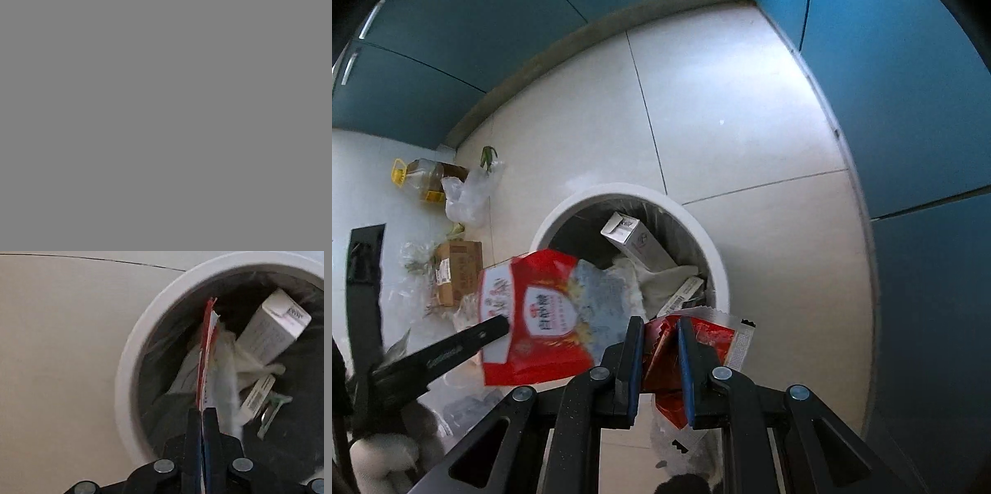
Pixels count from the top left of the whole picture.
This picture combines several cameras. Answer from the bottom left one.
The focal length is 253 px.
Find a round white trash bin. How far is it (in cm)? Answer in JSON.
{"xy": [156, 312], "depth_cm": 20.1}
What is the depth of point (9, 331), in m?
0.412
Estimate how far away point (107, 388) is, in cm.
44.5
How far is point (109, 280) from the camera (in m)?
0.421
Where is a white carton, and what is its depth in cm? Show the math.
Location: (275, 328)
Endpoints: (253, 315), (288, 346)
Span in the image = √((288 − 253)² + (346 − 315)²) = 47 px
Actual span ≈ 4.9 cm
Depth = focal length × actual span ÷ span in the image = 253 × 4.9 ÷ 47 = 26.4 cm
